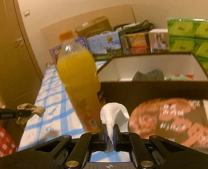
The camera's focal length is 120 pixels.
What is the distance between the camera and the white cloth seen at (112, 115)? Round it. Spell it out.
Five inches
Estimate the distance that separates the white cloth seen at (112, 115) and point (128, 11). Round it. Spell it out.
Seventy-seven inches
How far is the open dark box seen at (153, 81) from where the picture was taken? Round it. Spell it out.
Eleven inches
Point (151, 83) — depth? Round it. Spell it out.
Eleven inches
